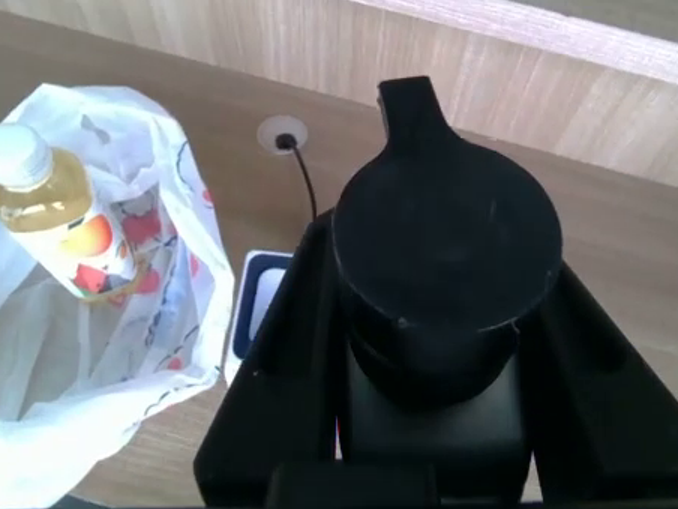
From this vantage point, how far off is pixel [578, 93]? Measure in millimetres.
Somewhere near 508 millimetres.
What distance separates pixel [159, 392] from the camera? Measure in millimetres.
382 millimetres, roughly.
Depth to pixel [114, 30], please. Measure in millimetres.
The camera is 615 millimetres from pixel [114, 30].
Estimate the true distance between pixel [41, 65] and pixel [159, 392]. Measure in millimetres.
Close to 450 millimetres.
